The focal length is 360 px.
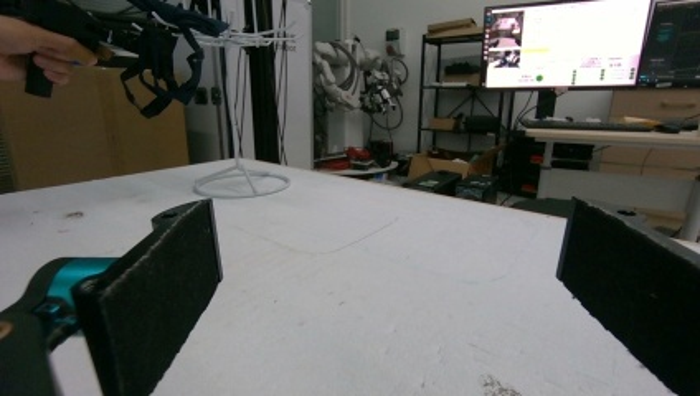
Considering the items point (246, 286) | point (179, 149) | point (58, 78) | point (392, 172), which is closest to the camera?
point (246, 286)

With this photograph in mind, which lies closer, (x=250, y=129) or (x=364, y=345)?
(x=364, y=345)

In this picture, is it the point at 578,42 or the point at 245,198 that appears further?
the point at 578,42

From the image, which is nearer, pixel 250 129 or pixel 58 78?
pixel 58 78

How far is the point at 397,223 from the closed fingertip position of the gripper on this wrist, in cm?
27.7

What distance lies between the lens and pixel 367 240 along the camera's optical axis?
1.125 feet

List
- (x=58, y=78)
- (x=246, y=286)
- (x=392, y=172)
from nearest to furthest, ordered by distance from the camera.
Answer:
1. (x=246, y=286)
2. (x=58, y=78)
3. (x=392, y=172)

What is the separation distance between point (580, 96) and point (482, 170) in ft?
2.860

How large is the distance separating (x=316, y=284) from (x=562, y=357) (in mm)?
157

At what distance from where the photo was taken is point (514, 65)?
1558 millimetres

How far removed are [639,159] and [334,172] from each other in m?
2.054

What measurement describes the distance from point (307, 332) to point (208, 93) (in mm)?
2364

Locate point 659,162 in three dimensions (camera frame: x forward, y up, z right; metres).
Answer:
(2.037, 0.199, 1.769)

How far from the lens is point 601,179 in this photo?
1578mm

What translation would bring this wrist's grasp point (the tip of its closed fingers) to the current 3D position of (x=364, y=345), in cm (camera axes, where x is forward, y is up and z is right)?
(8.7, -7.6, -0.1)

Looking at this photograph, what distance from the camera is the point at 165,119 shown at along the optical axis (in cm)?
192.7

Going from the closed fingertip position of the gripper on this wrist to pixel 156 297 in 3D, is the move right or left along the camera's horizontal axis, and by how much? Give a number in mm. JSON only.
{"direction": "left", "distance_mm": 46}

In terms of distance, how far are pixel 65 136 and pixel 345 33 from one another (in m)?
2.460

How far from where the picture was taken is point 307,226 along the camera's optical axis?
14.74 inches

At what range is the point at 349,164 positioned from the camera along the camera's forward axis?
3.135m

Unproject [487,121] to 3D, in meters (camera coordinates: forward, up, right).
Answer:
(2.829, 0.601, 1.086)

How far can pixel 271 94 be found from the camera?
1476 millimetres

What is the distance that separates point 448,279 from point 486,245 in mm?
80

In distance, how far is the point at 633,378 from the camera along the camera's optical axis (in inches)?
6.93

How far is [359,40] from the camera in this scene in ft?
10.963

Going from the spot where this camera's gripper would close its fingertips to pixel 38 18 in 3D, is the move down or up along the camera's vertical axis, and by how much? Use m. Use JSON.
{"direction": "up", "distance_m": 0.194}

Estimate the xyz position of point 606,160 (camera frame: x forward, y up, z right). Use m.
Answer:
(2.193, 0.225, 1.578)
